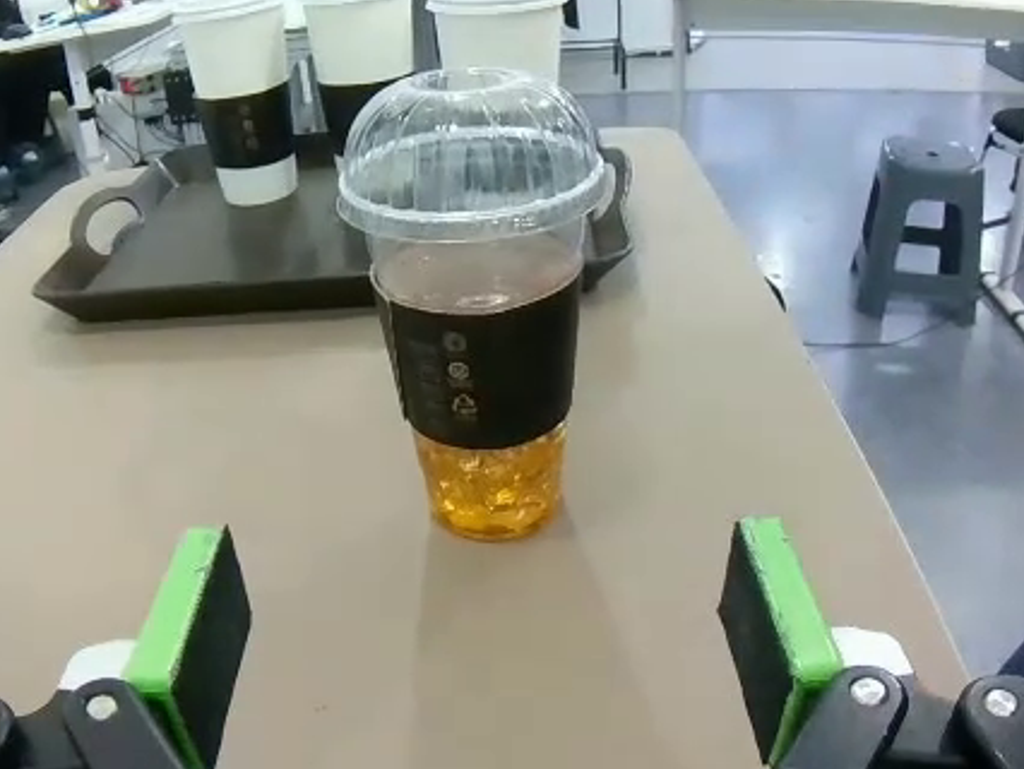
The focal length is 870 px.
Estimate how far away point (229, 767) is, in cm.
24.9
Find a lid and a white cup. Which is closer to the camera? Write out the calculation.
Lid: at (460, 155), depth ≈ 26.0 cm
White cup: at (359, 10), depth ≈ 58.8 cm
Compare the depths: 26.0 < 58.8
Closer to the camera: lid
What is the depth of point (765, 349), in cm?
45.1
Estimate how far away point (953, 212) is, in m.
2.04
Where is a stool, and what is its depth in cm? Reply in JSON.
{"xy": [919, 171], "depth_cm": 195.4}
